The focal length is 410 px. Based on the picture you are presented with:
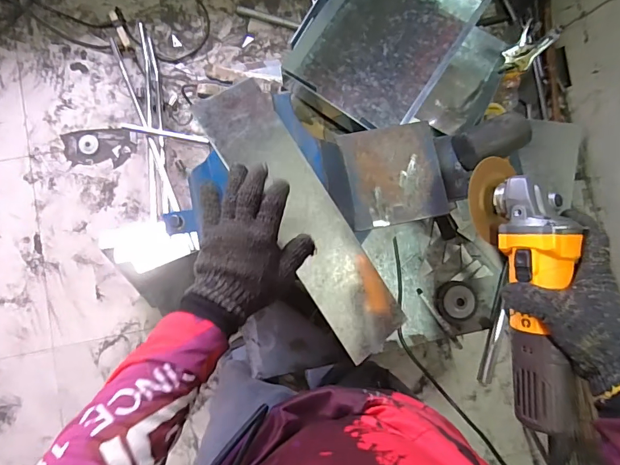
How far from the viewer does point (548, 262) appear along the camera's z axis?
0.424 meters

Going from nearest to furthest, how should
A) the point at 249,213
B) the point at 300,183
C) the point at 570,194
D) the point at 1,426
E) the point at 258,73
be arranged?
the point at 249,213 < the point at 300,183 < the point at 258,73 < the point at 1,426 < the point at 570,194

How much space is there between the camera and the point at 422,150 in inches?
25.00

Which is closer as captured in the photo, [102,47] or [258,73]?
[258,73]

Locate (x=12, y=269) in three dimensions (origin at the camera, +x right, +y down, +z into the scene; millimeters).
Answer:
(-910, 111, 1249)

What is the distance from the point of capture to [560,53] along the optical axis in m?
1.398

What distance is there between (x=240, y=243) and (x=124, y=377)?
16.5cm

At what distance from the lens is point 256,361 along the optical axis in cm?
77.9

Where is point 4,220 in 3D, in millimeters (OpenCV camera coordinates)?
(-943, -40, 1252)

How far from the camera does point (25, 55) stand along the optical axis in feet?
4.130

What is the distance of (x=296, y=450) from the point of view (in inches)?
14.06

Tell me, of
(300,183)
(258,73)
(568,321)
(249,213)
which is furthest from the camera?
(258,73)

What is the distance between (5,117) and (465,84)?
1.347 metres

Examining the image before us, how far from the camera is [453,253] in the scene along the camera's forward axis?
2.727 feet

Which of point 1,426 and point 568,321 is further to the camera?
point 1,426

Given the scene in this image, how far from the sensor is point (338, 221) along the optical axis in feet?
1.807

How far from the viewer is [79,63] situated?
1288 mm

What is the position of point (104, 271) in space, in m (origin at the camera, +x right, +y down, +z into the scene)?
(-0.645, 0.118, 1.288)

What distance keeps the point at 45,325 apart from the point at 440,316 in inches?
45.11

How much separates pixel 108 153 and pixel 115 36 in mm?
373

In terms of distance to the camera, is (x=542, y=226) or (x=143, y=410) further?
(x=542, y=226)

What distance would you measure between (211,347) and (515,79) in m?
1.384

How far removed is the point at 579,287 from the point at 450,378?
1.064m
